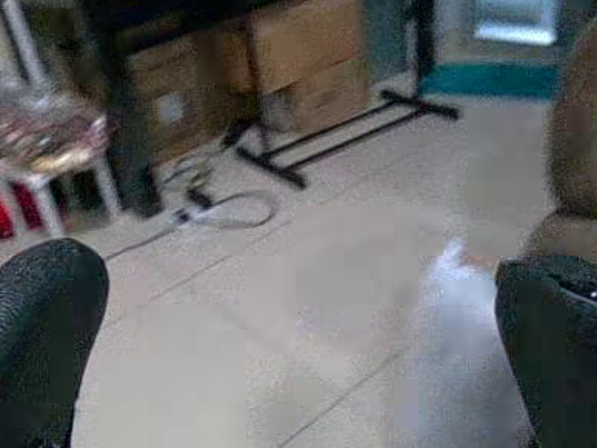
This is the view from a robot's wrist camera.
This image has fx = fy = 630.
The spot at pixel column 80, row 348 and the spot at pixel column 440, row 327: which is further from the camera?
The spot at pixel column 440, row 327 is the farther one.

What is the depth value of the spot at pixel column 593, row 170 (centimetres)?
The camera is 87.4 cm from the spot at pixel column 593, row 170.

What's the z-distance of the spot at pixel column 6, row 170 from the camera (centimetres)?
Close to 164.2 cm.

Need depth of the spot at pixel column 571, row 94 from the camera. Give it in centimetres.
Depth: 86.9 cm.

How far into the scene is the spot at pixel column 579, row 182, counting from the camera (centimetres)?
Looks like 89.0 cm.

